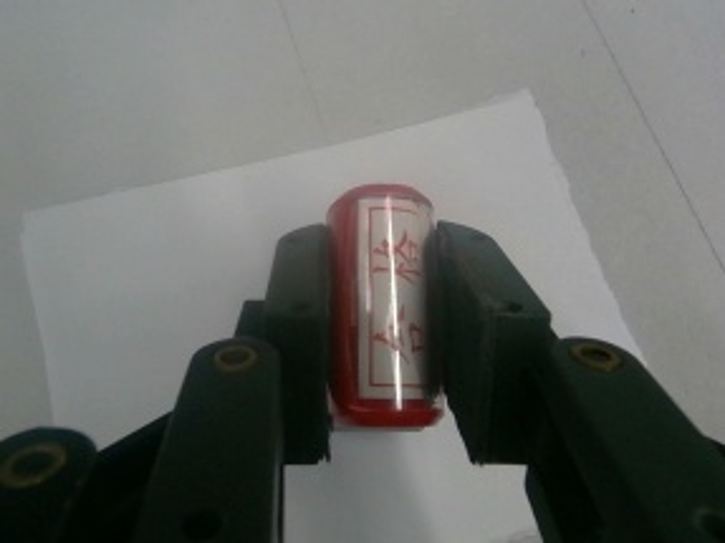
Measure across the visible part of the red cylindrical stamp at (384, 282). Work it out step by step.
Actual size ≈ 4.1 cm
Edges: (383, 185), (386, 425)
Size in the image = √((386 - 383)² + (425 - 185)²) = 240 px
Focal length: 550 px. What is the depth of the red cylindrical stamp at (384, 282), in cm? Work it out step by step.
Depth = focal length × actual size / size in the image = 550 × 4.1 / 240 = 9.4 cm
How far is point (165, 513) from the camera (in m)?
0.048
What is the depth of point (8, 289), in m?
0.140
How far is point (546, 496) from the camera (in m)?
0.070
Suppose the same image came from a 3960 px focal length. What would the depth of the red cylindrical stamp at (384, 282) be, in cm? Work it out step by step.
Depth = focal length × actual size / size in the image = 3960 × 4.1 / 240 = 67.6 cm
